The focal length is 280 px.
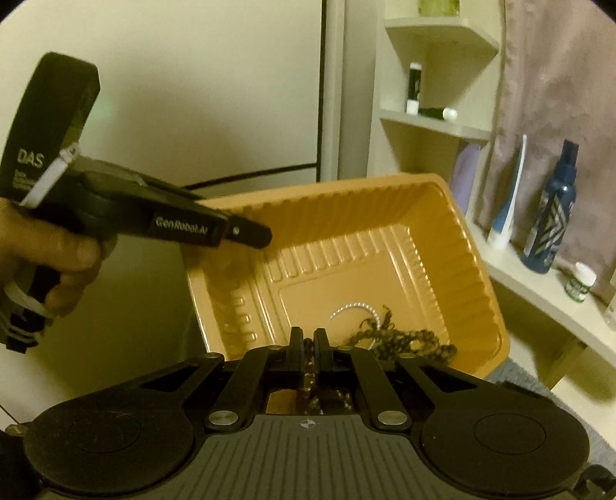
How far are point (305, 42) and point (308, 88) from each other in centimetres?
9.0

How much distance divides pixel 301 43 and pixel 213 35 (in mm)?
155

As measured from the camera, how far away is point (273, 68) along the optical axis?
38.8 centimetres

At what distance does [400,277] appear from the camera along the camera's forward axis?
0.29m

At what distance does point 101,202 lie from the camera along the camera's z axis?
92 mm

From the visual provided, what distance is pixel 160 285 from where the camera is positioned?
0.49 metres

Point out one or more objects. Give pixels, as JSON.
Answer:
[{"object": "brown bead string", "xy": [308, 371]}, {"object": "white pearl bracelet", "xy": [352, 306]}]

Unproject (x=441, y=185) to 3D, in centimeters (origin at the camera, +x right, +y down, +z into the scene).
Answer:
(14.3, -8.5, 27.2)

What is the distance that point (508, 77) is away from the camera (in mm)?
217

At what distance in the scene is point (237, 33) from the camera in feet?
1.06

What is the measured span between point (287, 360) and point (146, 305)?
1.643 feet

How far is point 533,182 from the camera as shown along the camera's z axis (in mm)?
240

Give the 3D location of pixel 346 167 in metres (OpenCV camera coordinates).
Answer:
(0.080, -0.196, 0.546)

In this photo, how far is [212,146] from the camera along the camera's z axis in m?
0.41

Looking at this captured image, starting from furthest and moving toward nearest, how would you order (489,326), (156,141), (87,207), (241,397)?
(156,141), (489,326), (87,207), (241,397)

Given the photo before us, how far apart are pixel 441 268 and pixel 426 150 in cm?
20.3

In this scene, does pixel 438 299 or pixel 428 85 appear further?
pixel 428 85

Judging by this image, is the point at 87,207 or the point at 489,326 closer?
the point at 87,207
